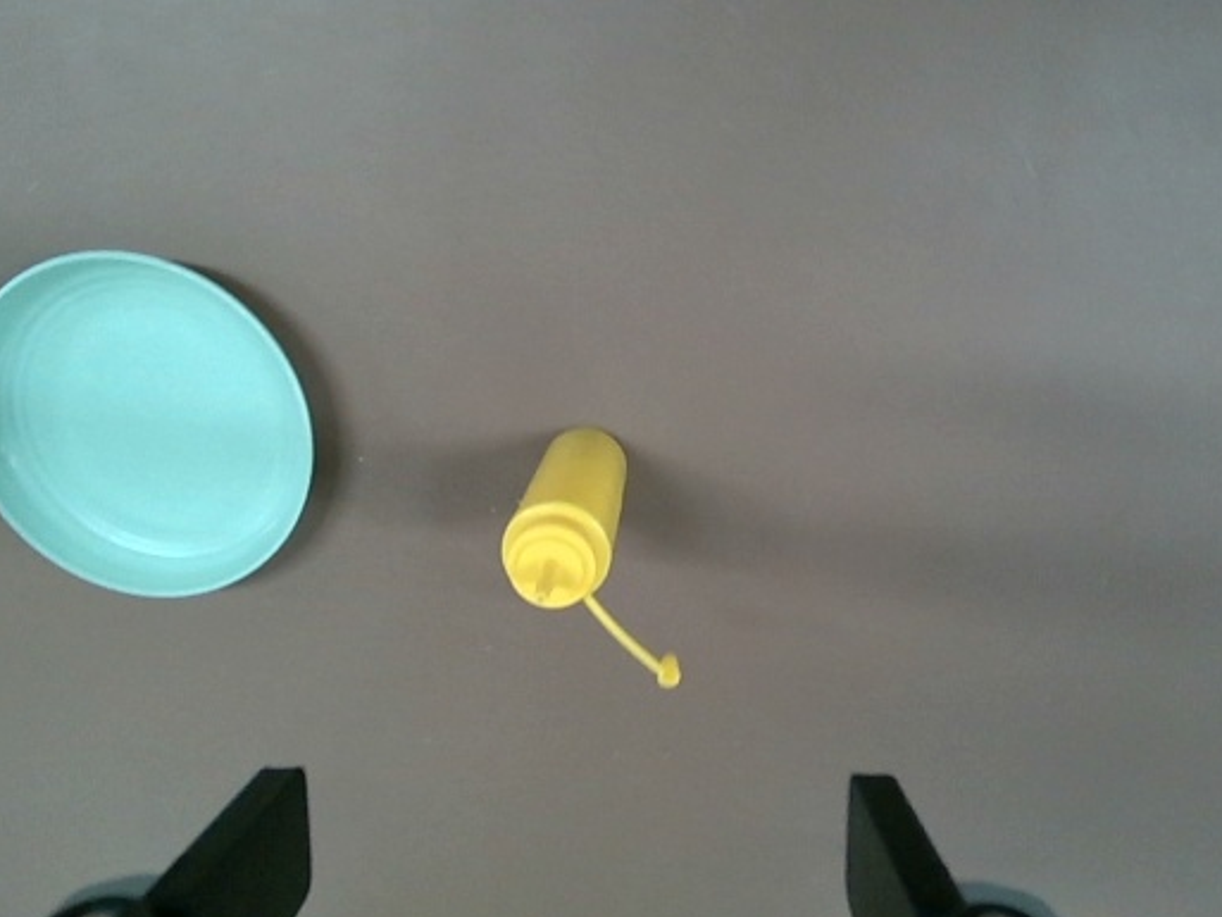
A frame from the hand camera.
The mint-green plate located at (134, 429) stays put; if you carried the yellow squeeze bottle there, would you move it right or left across the image?
[A] left
[B] right
=> A
Does the mint-green plate located at (134, 429) come in narrower than 10 cm?
[A] No
[B] Yes
=> A
